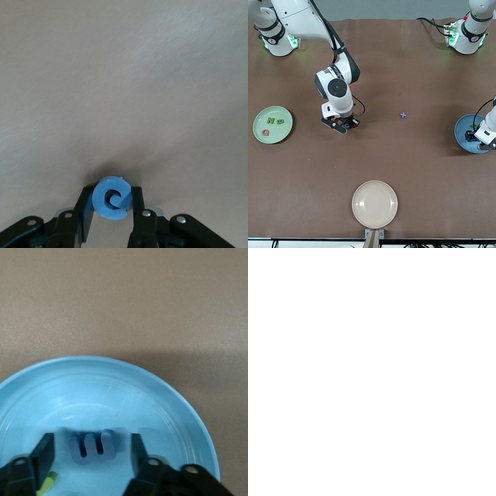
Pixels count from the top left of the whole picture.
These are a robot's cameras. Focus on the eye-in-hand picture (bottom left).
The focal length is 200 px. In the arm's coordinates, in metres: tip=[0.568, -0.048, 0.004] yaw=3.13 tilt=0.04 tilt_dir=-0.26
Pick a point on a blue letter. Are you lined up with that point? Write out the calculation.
Blue letter: pixel (92, 445)
Where the gripper would land: (91, 450)
Error right in the image ≈ 0.001 m
Error up in the image ≈ 0.005 m
Image right, in the arm's axes = (cos(yaw), sin(yaw)) = (cos(3.13), sin(3.13)) = (-1.000, 0.012)
Image up, in the arm's axes = (-sin(yaw), cos(yaw)) = (-0.012, -1.000)
Move = error right * image right + error up * image up = 0.001 * (-1.000, 0.012) + 0.005 * (-0.012, -1.000) = (-0.001, -0.005) m
New position = tip + move = (0.568, -0.048) + (-0.001, -0.005) = (0.567, -0.053) m
Distance to move = sqrt((-0.001)^2 + (-0.005)^2) = 0.005 m
Lined up (within 0.02 m)? 0.005 < 0.02, so yes
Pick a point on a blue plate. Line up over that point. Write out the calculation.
Blue plate: pixel (92, 388)
Where the gripper would land: (91, 450)
Error right in the image ≈ 0.001 m
Error up in the image ≈ 0.050 m
Image right, in the arm's axes = (cos(yaw), sin(yaw)) = (cos(3.13), sin(3.13)) = (-1.000, 0.012)
Image up, in the arm's axes = (-sin(yaw), cos(yaw)) = (-0.012, -1.000)
Move = error right * image right + error up * image up = 0.001 * (-1.000, 0.012) + 0.050 * (-0.012, -1.000) = (-0.002, -0.050) m
New position = tip + move = (0.568, -0.048) + (-0.002, -0.050) = (0.566, -0.098) m
Distance to move = sqrt((-0.002)^2 + (-0.050)^2) = 0.050 m
Lined up before the move (within 0.02 m)? 0.050 >= 0.02, so no
